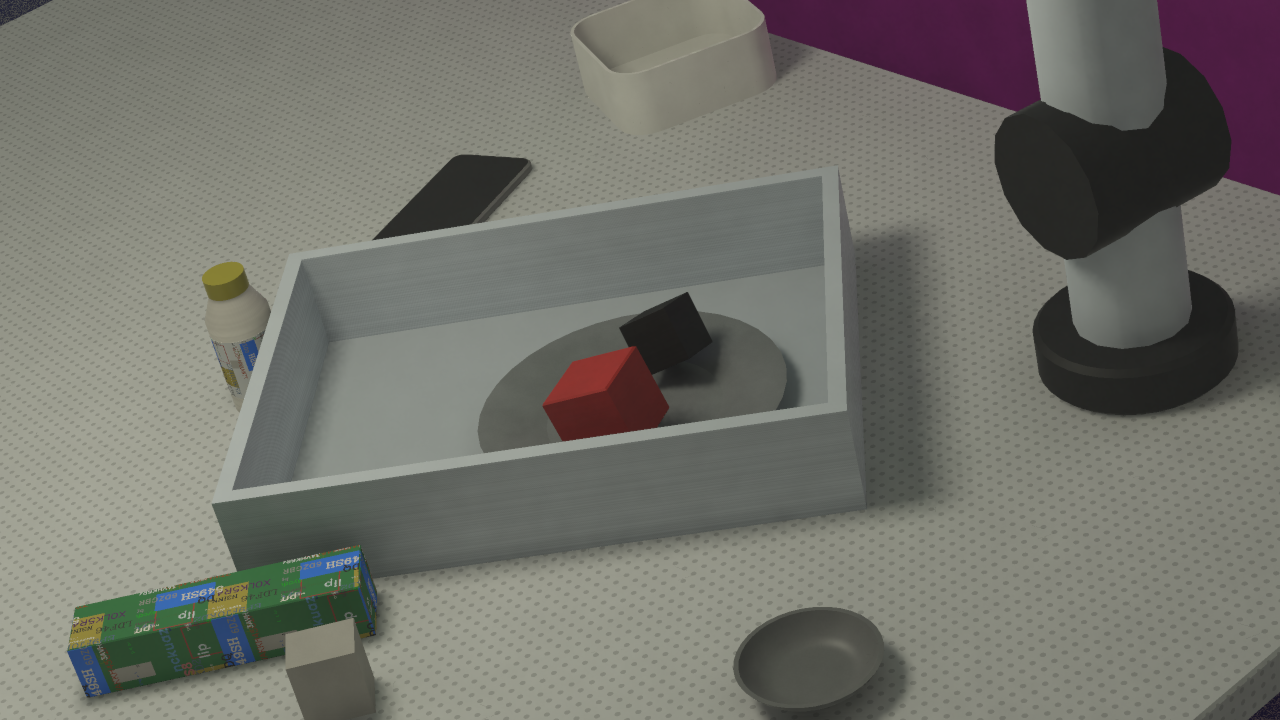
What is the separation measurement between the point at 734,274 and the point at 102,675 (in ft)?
1.754

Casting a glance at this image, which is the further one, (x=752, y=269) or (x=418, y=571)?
(x=752, y=269)

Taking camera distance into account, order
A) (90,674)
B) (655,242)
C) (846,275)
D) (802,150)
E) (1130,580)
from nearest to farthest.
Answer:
(1130,580) < (90,674) < (846,275) < (655,242) < (802,150)

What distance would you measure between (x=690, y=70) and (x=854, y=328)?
399mm

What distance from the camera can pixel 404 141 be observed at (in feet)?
6.921

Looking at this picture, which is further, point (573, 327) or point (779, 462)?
point (573, 327)

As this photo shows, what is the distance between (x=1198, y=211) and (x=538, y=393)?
1.559ft

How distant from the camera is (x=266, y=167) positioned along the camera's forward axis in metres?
2.124

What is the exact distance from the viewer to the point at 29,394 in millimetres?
1892

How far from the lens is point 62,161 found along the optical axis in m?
2.217

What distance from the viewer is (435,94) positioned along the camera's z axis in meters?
2.171

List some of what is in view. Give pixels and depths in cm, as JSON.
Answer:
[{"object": "bottle", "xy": [235, 324], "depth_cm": 175.9}]

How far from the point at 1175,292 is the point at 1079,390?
0.277 ft

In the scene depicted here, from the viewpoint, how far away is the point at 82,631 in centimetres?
155.9

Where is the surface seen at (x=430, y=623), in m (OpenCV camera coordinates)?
(-0.128, 0.162, 1.556)

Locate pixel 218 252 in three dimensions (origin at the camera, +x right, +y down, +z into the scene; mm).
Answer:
(-335, -85, 2016)

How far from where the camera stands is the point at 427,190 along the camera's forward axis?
2011 millimetres

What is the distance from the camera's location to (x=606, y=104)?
6.746ft
